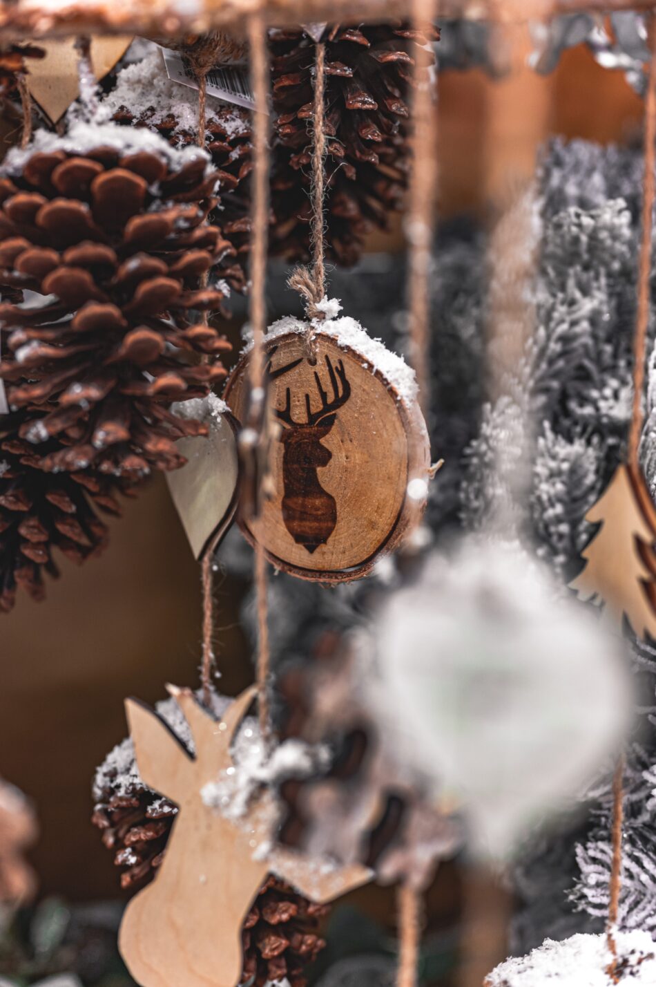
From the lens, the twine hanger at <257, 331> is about 29.7 centimeters away.
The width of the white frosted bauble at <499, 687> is 5.7 centimeters.
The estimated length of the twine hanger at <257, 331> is 18.2 centimeters.
